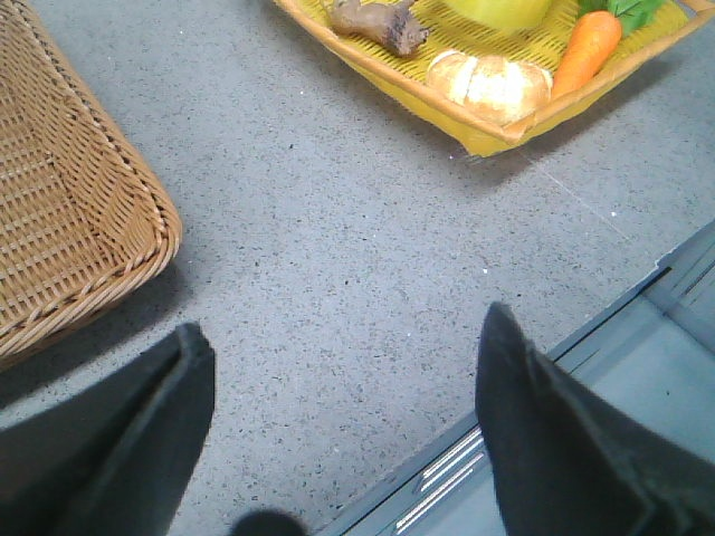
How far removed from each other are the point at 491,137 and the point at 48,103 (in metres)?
0.304

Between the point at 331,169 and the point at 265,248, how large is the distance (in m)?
0.090

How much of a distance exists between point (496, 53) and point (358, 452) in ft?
1.233

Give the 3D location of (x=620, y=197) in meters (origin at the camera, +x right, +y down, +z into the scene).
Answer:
(0.201, -0.035, 0.424)

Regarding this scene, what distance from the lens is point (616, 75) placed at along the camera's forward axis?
402 mm

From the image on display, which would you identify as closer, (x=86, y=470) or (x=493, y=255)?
(x=86, y=470)

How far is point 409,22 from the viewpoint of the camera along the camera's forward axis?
490mm

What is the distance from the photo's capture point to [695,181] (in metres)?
0.439

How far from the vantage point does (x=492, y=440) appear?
10.7 cm

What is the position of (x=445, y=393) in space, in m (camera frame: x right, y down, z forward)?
(0.051, 0.088, 0.320)

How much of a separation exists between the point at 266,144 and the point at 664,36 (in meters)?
0.332

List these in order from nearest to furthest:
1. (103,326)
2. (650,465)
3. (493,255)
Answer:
1. (650,465)
2. (103,326)
3. (493,255)

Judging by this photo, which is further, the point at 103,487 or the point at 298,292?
the point at 298,292

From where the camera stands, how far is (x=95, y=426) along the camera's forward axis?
75 millimetres

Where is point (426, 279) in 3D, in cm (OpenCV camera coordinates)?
(4.6, 2.5, 36.8)

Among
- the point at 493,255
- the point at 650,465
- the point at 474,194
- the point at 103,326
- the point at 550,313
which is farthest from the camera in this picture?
the point at 474,194

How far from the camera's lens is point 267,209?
399 millimetres

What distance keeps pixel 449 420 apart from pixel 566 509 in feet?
0.790

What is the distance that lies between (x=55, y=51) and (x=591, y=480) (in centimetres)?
43.0

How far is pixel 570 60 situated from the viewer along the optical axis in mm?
464

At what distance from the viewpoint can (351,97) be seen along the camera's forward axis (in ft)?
1.575

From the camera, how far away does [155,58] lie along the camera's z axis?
0.501 metres

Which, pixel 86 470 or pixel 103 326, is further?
pixel 103 326
